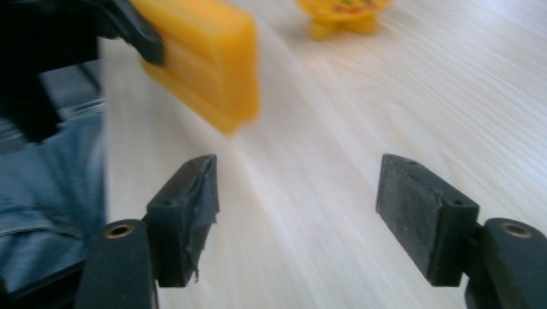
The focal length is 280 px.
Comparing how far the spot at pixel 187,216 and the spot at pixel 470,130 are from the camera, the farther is the spot at pixel 470,130.
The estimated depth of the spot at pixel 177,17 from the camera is 0.159 m.
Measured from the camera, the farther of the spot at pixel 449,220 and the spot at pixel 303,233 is the spot at pixel 303,233.
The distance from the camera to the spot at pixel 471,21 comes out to 0.335 m.
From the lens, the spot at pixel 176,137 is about 0.255 m away.
